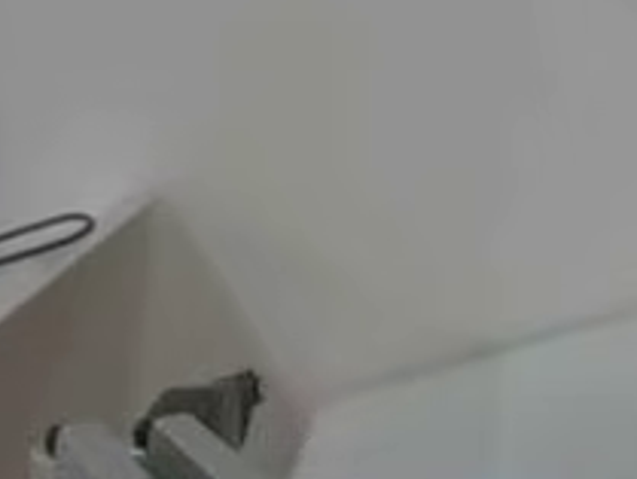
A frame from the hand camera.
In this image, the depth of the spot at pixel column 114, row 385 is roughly 84.9 cm.
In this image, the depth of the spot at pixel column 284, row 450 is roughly 80.3 cm.
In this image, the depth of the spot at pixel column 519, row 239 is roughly 74.0 cm.
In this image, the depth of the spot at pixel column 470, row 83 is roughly 71.6 cm.
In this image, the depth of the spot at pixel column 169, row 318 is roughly 82.3 cm.
